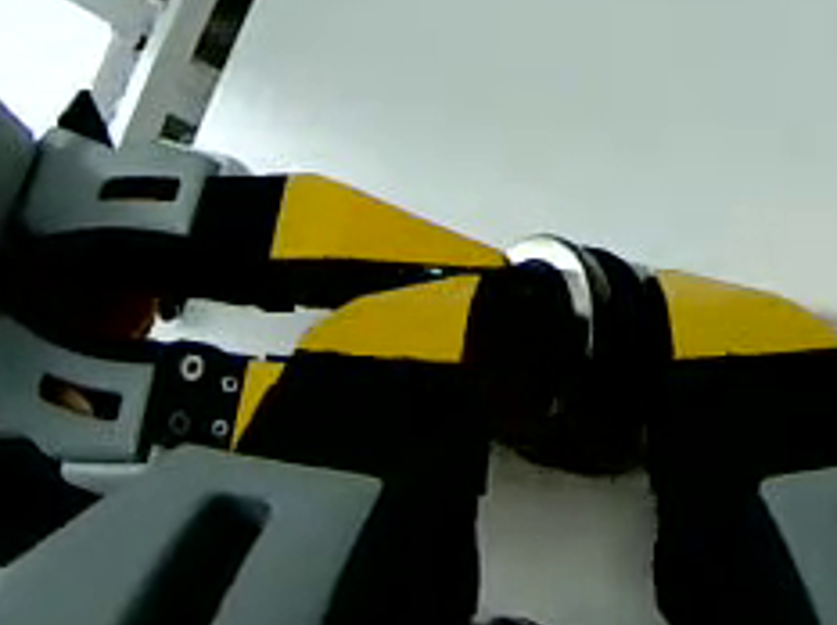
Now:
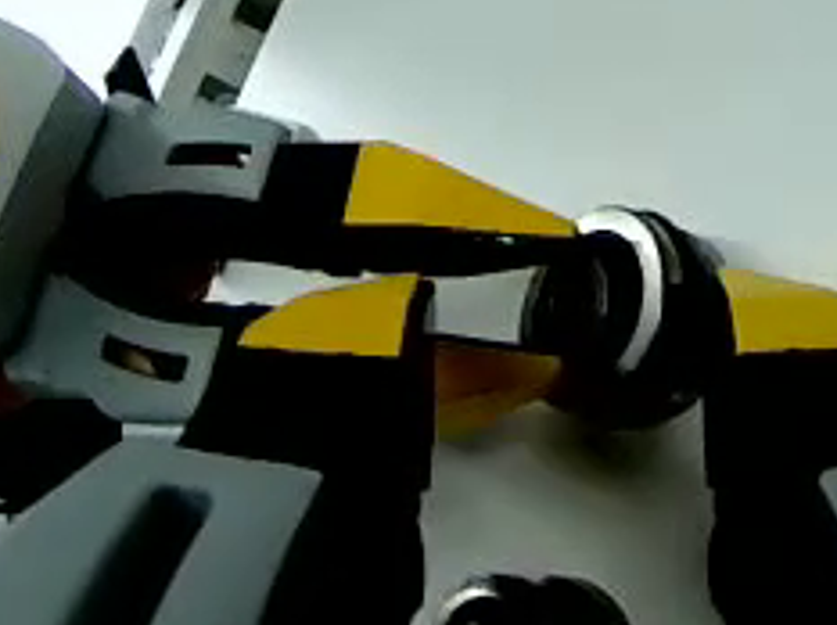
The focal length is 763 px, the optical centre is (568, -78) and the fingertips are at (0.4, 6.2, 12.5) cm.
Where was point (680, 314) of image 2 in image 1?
[607, 337]
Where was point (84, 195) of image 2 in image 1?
[18, 231]
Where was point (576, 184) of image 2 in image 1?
[506, 212]
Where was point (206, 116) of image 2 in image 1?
[142, 152]
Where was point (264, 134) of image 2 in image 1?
[193, 168]
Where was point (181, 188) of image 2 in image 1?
[113, 223]
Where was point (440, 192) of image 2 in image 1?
[365, 223]
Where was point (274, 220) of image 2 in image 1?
[203, 255]
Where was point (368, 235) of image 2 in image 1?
[295, 268]
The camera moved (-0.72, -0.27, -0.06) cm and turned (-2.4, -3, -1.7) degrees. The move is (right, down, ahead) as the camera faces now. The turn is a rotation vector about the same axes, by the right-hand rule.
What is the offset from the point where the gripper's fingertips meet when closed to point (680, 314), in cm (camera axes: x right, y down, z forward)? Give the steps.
In image 1: (607, 337)
Lens distortion: too large to triangulate
Depth ≈ 11.5 cm
Right of the camera ≈ 1.9 cm
Down from the camera ≈ 6.6 cm
Offset = (right, down, depth) - fingertips = (1.9, 6.6, 11.5) - (0.4, 6.2, 12.5) = (1.5, 0.4, -1.0) cm
Between the fingers? yes
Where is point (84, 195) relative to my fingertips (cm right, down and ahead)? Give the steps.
In image 1: (18, 231)
Lens distortion: too large to triangulate
Depth ≈ 14.2 cm
Right of the camera ≈ -11.1 cm
Down from the camera ≈ 6.3 cm
Offset = (right, down, depth) - fingertips = (-11.1, 6.3, 14.2) - (0.4, 6.2, 12.5) = (-11.5, 0.1, 1.7) cm
Between the fingers? no
